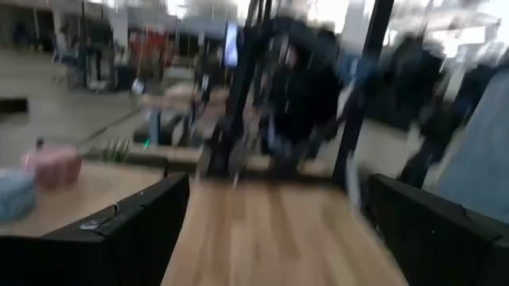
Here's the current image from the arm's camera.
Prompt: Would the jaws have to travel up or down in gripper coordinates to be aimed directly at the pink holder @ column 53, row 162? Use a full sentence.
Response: In the tool frame, the vertical direction toward the pink holder @ column 53, row 162 is down.

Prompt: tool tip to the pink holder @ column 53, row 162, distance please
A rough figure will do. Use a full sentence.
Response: The distance separating the pink holder from the fingertips is 0.35 metres.

